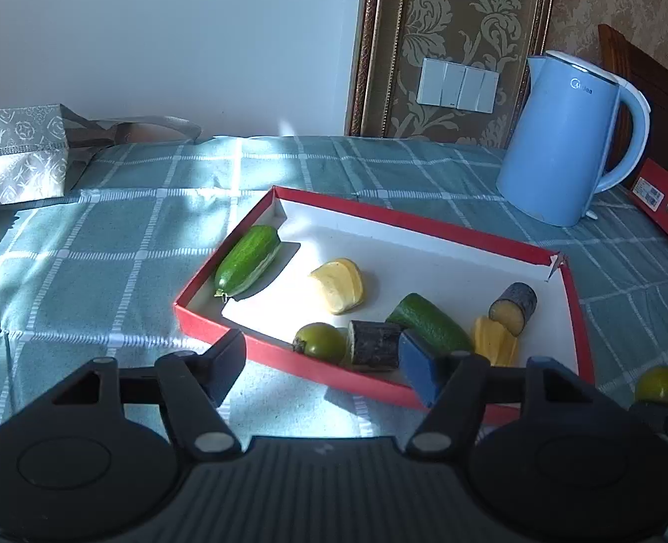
Input: how far apart point [113, 162] and point [374, 161]
In cm, please.
Output: 38.4 centimetres
Input: Quick one: depth of point [22, 139] (cm)?
Output: 31.8 centimetres
Input: Measure the straight-line distance from point [360, 309] to point [74, 307]. In cm, please.
Output: 24.5 centimetres
Input: How far away from the viewer does point [360, 309] sit (cm)?
Output: 30.2 centimetres
Input: From point [22, 139], how far is point [484, 168] (cm)?
Output: 68.3 centimetres
Input: What's the camera depth reading for point [74, 307] (cm)?
Output: 25.8 centimetres
